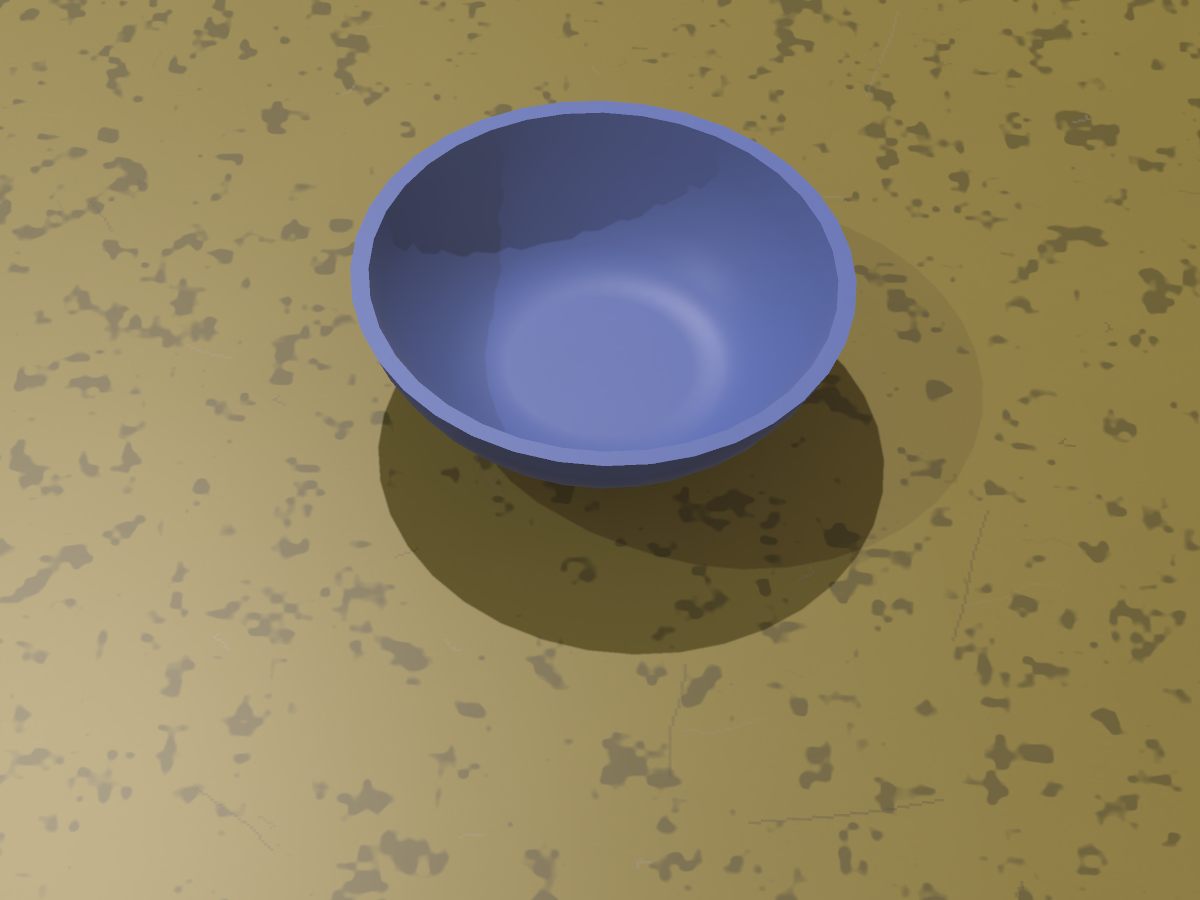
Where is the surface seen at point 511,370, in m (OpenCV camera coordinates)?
(-0.015, -0.013, 0.564)

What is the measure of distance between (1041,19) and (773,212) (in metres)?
0.095

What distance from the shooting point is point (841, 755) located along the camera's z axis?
519 mm

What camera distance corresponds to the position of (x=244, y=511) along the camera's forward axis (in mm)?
547

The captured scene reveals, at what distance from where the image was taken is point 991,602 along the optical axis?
54.0cm

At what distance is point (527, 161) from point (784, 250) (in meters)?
0.047

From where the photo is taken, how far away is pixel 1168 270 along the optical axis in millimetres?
591

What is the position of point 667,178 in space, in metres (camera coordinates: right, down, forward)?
(0.012, -0.047, 0.578)

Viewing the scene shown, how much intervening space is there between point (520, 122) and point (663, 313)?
4.1cm

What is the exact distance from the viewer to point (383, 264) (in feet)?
1.821

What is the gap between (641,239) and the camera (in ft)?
1.904

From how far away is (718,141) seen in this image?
1.876ft

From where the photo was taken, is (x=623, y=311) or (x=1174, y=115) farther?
(x=1174, y=115)

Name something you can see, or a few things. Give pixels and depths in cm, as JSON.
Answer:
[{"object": "bowl", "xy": [602, 291], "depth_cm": 57.7}]

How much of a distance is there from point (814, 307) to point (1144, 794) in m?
0.099

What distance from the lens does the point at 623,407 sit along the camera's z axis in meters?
0.560

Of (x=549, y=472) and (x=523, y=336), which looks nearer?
(x=549, y=472)

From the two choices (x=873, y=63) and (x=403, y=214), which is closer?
(x=403, y=214)
